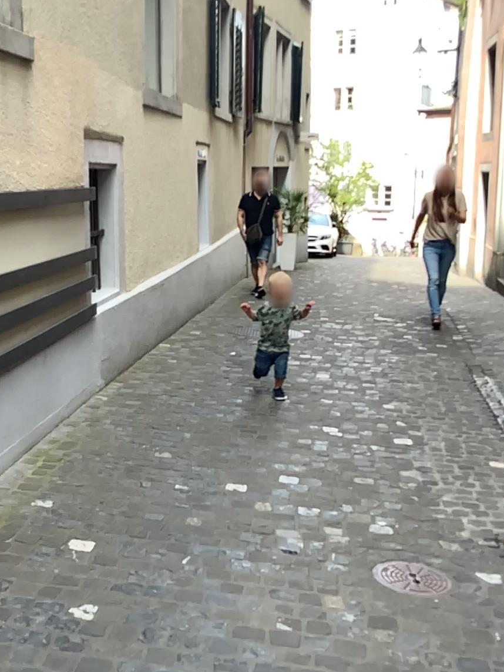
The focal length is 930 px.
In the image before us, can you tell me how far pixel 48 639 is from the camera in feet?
9.01

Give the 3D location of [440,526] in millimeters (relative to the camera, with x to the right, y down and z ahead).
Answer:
(801, 806, 4032)

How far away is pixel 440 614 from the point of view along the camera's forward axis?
3.20 m

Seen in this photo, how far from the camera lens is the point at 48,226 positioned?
4.87 metres

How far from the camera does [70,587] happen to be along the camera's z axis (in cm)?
312

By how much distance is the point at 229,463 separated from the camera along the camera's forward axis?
468 cm

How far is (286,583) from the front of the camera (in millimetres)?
3330

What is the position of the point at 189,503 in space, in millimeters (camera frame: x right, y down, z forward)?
(-271, 727, 4064)

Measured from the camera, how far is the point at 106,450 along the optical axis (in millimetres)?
4720

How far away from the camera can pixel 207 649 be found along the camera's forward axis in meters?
2.80

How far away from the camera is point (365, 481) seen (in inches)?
179
